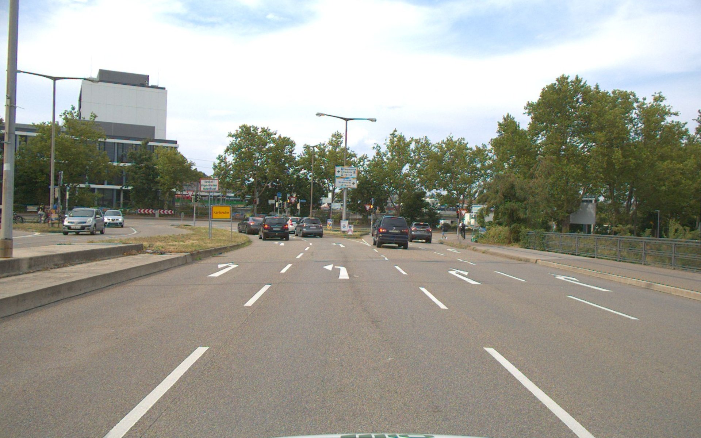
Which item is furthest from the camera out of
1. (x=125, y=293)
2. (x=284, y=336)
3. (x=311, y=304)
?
(x=125, y=293)

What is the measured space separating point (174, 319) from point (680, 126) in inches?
3319

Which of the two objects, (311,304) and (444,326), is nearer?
(444,326)

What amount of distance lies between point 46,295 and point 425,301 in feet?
20.7

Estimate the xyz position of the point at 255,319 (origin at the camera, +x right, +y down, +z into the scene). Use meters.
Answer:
(-1.44, 1.41, 8.37)

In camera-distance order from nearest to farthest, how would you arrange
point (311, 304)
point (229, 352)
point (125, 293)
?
point (229, 352)
point (311, 304)
point (125, 293)

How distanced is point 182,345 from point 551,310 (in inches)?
255

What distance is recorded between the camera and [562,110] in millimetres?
79048

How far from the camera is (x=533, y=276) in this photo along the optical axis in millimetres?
17043

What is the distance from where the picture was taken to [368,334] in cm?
754

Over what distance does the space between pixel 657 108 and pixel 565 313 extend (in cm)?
8021

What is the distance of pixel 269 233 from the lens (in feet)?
128

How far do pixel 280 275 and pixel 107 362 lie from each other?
9.08 m

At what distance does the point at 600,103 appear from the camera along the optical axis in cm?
7553

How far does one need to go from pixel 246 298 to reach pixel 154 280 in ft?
12.5

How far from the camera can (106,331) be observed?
23.9 feet

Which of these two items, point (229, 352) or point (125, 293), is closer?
point (229, 352)

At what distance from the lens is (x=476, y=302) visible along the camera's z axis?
35.6ft

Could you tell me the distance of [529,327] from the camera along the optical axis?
8.43 m

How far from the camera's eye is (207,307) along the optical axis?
943 centimetres

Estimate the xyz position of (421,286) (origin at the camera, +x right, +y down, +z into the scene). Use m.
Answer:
(1.40, 1.47, 12.79)

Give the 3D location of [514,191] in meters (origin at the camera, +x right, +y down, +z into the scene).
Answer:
(11.25, -1.59, 41.95)

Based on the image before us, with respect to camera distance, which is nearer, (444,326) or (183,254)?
(444,326)
